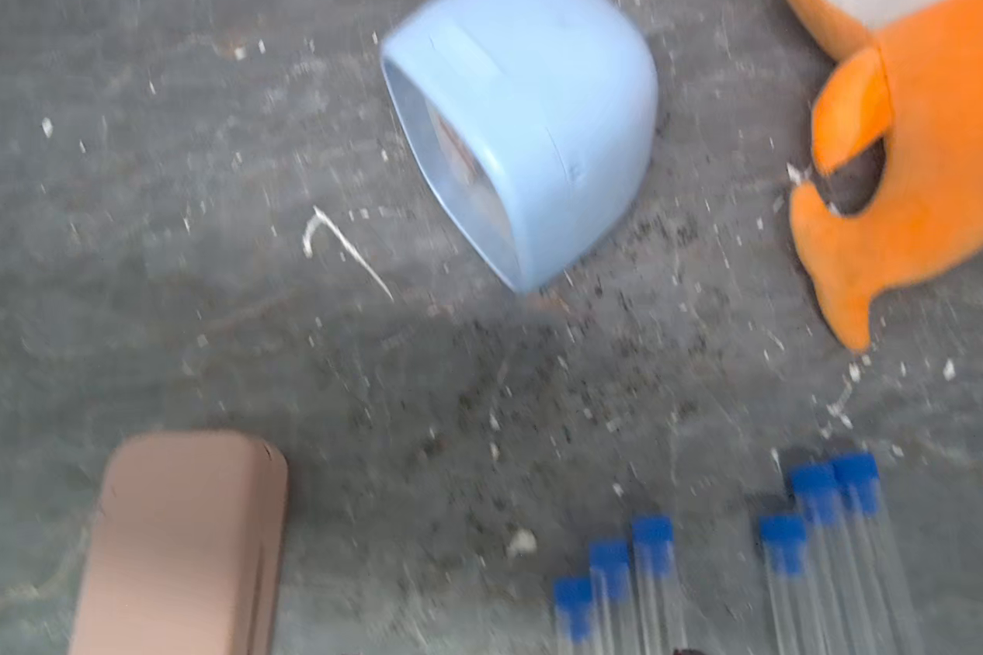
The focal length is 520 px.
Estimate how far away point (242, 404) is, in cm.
25.6
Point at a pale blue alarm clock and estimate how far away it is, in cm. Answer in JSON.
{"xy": [522, 78], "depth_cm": 16.6}
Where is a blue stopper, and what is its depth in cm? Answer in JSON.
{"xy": [573, 589], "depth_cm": 21.0}
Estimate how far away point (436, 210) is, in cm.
26.9
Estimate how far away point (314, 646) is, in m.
0.22
